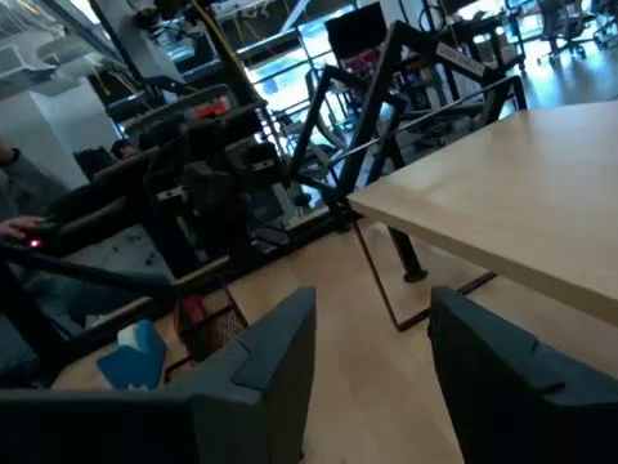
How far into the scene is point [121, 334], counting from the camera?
about 567 mm
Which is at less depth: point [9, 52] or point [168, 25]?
point [168, 25]
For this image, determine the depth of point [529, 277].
about 161 mm
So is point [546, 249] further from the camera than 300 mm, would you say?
no
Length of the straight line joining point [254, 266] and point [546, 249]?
about 672 mm
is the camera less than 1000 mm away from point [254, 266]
yes
